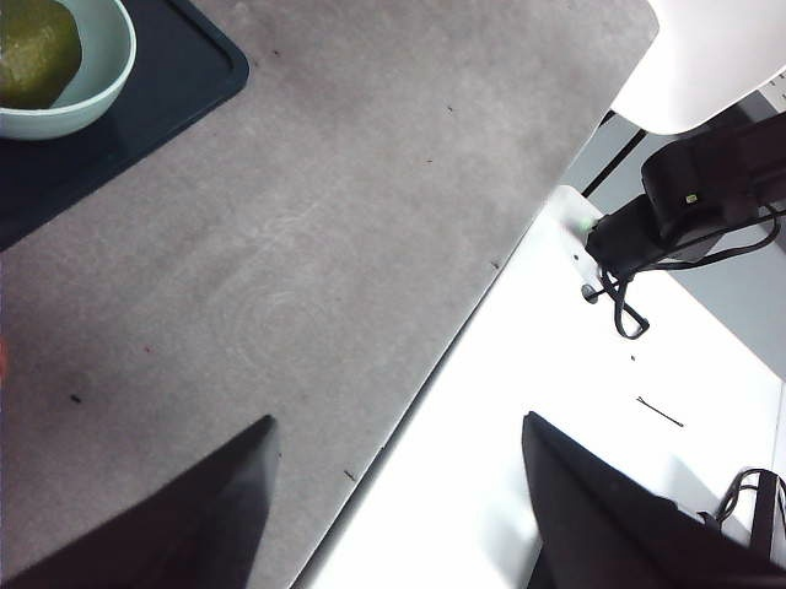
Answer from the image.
Along the gripper's forward direction, how far do the fingertips have left to the bowl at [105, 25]?
(A) 0.271 m
(B) 0.539 m
(A) 0.271 m
Give the horizontal offset in the image from the fingertips to the bowl.
(A) 0.182 m to the right
(B) 0.182 m to the left
(B) 0.182 m to the left
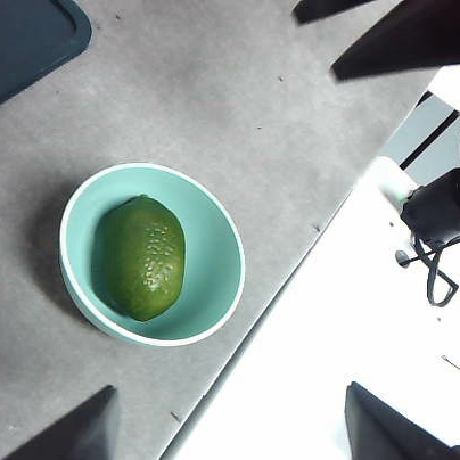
Along the gripper's forward direction, how far do the fingertips have left to the bowl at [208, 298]?
(A) 0.803 m
(B) 0.415 m
(C) 0.214 m
(D) 1.555 m
(C) 0.214 m
Give the horizontal offset in the image from the fingertips to the bowl.
0.018 m to the left
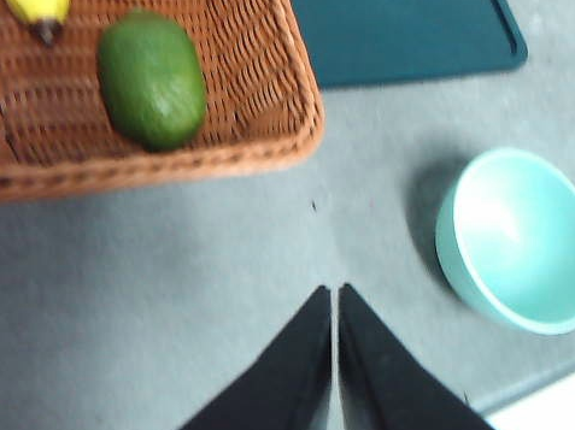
Along the gripper's forward direction, how far do the fingertips have left to the brown wicker basket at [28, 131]?
(A) 0.088 m
(B) 0.263 m
(C) 0.127 m
(D) 0.183 m
(D) 0.183 m
Give the horizontal offset in the image from the fingertips to the bowl at [517, 235].
(A) 0.139 m to the left
(B) 0.139 m to the right
(B) 0.139 m to the right
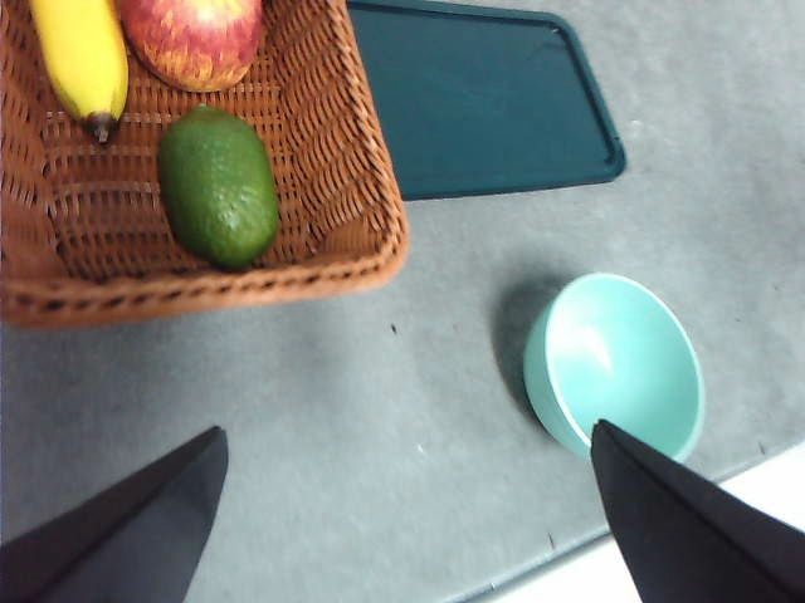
Along the gripper's forward direction, how far do the fingertips have left to the red-yellow apple?
(A) 0.095 m
(B) 0.209 m
(B) 0.209 m
Give the horizontal offset in the image from the fingertips to the bowl at [610, 354].
(A) 0.142 m to the right
(B) 0.142 m to the left
(A) 0.142 m to the right
